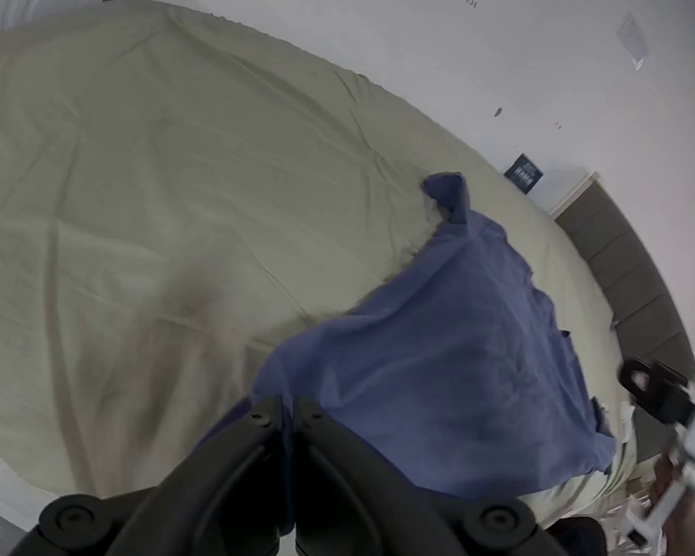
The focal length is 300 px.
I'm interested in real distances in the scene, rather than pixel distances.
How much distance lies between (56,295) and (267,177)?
0.22 meters

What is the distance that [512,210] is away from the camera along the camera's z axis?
30.09 inches

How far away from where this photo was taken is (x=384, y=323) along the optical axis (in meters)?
0.25

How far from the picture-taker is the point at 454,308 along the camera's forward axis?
32.1 cm

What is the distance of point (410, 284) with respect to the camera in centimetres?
29.3

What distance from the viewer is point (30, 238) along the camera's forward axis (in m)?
0.12

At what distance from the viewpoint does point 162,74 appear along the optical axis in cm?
29.8

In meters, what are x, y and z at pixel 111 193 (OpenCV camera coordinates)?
(-0.185, -0.069, 0.179)

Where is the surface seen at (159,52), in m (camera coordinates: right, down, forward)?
(-0.294, -0.385, 0.332)

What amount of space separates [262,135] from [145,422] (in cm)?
32.1

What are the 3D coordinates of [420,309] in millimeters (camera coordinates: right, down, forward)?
(72, 30, 287)

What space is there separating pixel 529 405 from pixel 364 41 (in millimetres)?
1111

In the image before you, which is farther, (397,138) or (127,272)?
(397,138)

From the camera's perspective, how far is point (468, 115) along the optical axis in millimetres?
1029

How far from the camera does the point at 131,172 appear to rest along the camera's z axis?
0.652 ft

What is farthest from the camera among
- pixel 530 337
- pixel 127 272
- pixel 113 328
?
pixel 530 337

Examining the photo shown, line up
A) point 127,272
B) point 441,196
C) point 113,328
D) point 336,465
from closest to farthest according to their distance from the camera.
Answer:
point 336,465 → point 113,328 → point 127,272 → point 441,196

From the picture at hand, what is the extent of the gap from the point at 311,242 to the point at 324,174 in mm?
116

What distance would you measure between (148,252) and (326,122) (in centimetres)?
35.4

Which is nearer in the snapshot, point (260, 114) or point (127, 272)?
point (127, 272)

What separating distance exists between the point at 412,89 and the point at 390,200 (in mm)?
852

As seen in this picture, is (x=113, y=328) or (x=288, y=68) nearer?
(x=113, y=328)

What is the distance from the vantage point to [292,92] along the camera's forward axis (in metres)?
0.44
